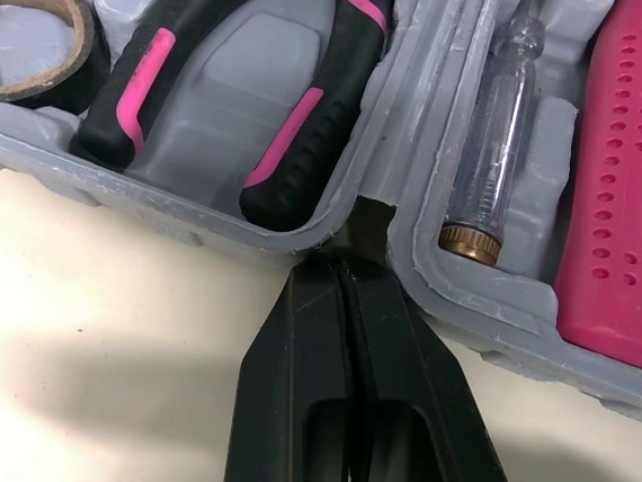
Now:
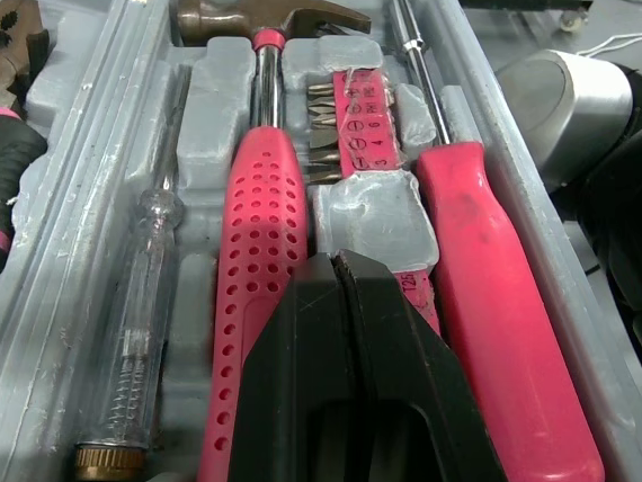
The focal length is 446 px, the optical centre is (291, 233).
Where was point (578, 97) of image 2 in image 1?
out of view
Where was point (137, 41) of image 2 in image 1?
out of view
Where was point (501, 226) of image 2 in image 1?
out of view
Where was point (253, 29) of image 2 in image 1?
out of view
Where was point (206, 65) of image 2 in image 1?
out of view
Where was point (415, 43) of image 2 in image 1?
out of view
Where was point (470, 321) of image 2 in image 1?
out of view
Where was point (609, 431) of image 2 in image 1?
out of view
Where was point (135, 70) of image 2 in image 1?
out of view
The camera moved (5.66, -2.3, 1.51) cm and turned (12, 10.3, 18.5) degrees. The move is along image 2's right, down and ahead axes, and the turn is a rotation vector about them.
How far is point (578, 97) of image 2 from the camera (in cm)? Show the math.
Match in image 1: out of view, so can't triangulate
Depth ~ 16.1 cm
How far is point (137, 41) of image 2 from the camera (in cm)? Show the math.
Match in image 1: out of view, so can't triangulate
Depth ~ 14.0 cm
